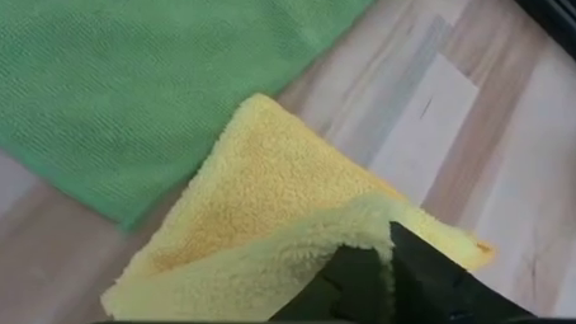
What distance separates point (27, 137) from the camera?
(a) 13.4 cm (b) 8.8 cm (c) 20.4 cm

(c) 20.4 cm

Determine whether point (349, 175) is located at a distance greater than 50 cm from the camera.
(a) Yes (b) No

(b) No

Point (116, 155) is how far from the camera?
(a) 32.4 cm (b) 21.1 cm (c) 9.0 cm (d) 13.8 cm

(b) 21.1 cm

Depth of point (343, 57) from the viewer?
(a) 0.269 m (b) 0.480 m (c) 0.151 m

(a) 0.269 m

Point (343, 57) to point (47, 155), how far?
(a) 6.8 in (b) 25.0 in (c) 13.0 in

(a) 6.8 in

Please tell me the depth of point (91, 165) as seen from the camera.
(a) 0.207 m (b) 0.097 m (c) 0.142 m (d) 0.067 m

(a) 0.207 m

